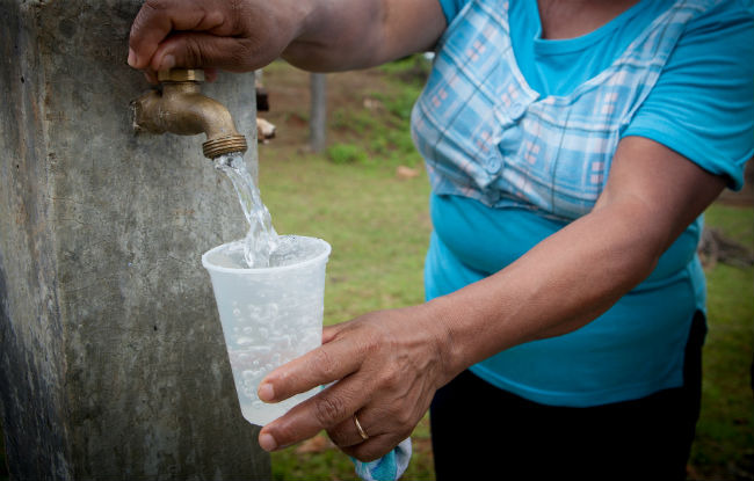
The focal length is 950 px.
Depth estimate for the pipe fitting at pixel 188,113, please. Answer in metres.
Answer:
0.638 m
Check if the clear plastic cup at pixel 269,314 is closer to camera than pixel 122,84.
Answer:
yes
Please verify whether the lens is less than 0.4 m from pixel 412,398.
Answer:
no
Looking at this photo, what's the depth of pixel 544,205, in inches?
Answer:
29.6 in
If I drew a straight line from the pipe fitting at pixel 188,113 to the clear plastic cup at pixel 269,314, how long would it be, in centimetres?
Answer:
15.7 cm
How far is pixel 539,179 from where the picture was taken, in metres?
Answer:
0.744 m
